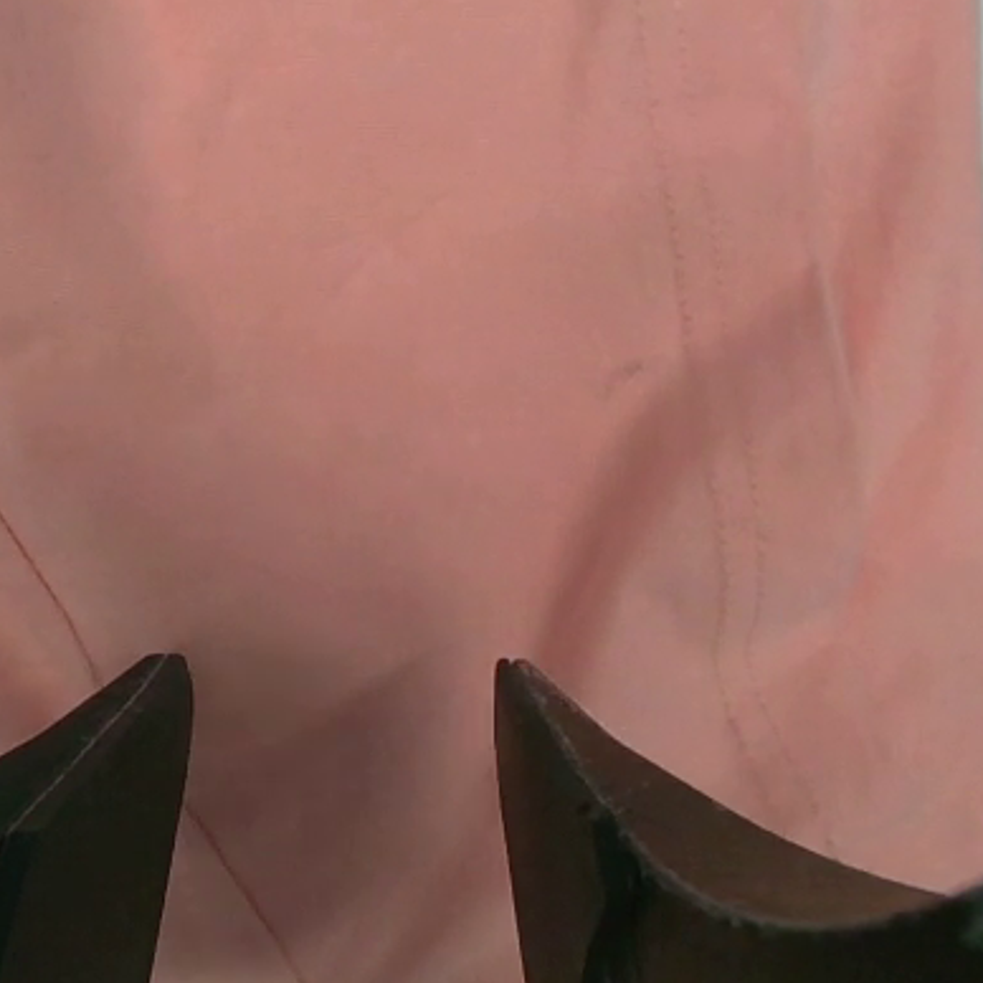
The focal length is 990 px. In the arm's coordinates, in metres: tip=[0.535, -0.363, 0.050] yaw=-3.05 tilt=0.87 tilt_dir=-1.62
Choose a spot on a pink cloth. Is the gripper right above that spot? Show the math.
Pink cloth: at (353, 302)
Spot straight below the gripper: (324, 662)
Gap right in the image ≈ 0.006 m
Gap up in the image ≈ 0.062 m
Image right, in the arm's axes = (cos(yaw), sin(yaw)) = (cos(-3.05), sin(-3.05)) = (-0.996, -0.091)
Image up, in the arm's axes = (-sin(yaw), cos(yaw)) = (0.091, -0.996)
Move = gap right × image right + gap up × image up = 0.006 × (-0.996, -0.091) + 0.062 × (0.091, -0.996) = (0.000, -0.062) m
New position = tip + move = (0.535, -0.363) + (0.000, -0.062) = (0.535, -0.425) m
Length of the move = √(0.000² + (-0.062)²) = 0.062 m
Lined up (within 0.02 m)? 0.062 ≥ 0.02, so no
